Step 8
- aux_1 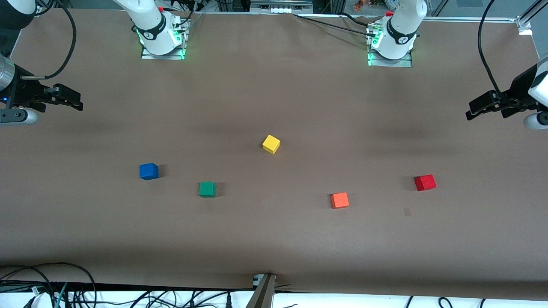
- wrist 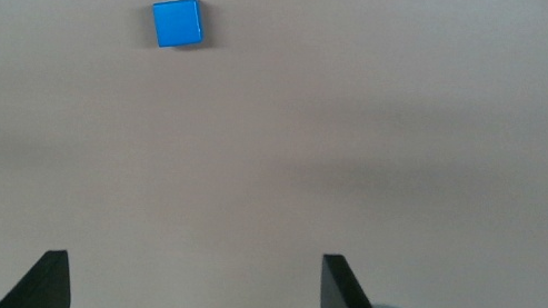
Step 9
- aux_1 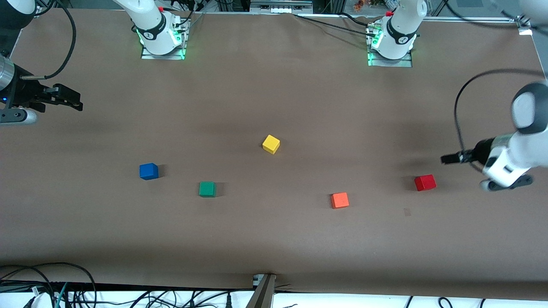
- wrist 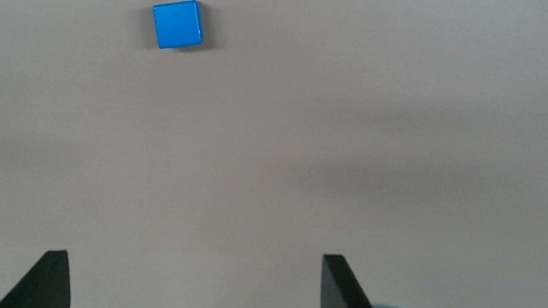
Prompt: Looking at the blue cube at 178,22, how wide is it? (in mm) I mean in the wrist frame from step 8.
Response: 54 millimetres

